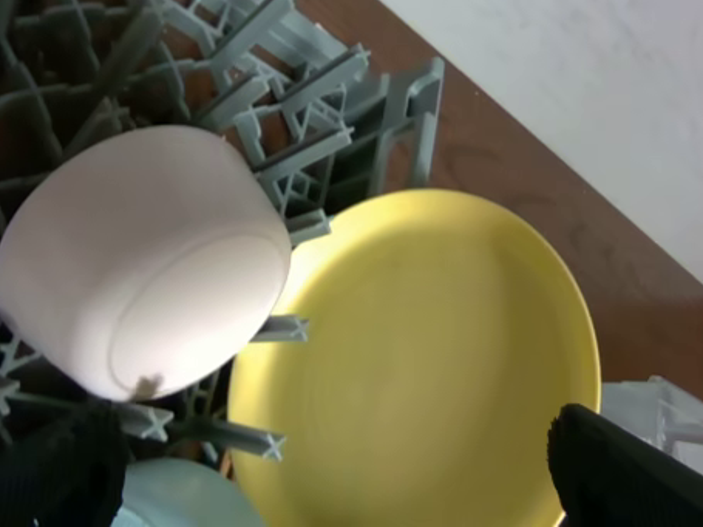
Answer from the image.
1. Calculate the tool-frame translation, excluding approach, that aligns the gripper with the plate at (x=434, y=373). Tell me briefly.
Move 47 millimetres right and 88 millimetres down.
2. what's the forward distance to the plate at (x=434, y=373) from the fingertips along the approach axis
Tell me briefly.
Approx. 121 millimetres.
